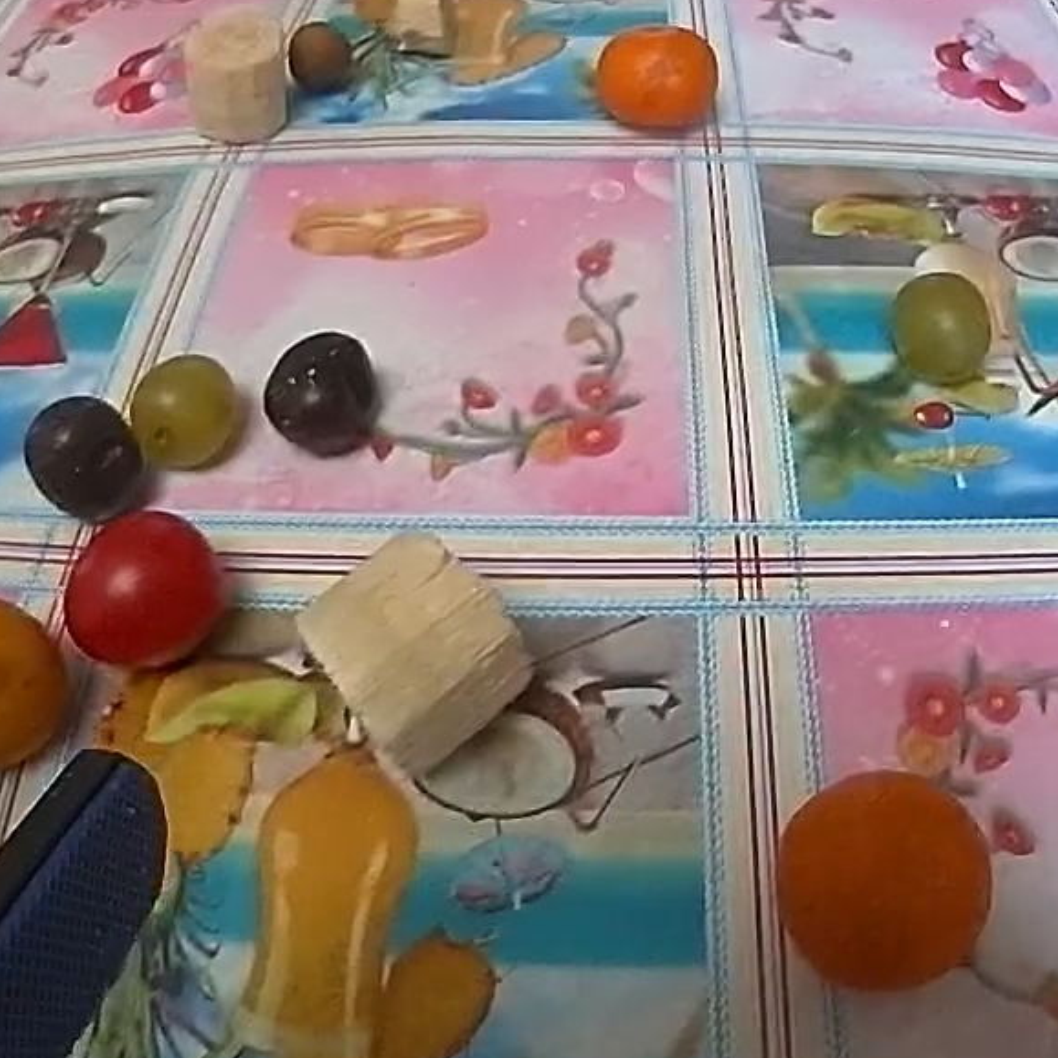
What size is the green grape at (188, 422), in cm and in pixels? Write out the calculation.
Physical size ≈ 2.6 cm
Endpoints: (179, 355), (196, 473)
Size in pixels = √((196 - 179)² + (473 - 355)²) = 119 px
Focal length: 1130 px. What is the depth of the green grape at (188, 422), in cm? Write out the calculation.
Depth = focal length × physical size / size in pixels = 1130 × 2.6 / 119 = 24.7 cm
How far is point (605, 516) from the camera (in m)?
0.232
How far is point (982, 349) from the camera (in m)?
0.248
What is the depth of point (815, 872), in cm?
15.8
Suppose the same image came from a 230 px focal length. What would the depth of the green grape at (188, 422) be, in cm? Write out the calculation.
Depth = focal length × physical size / size in pixels = 230 × 2.6 / 119 = 5.0 cm
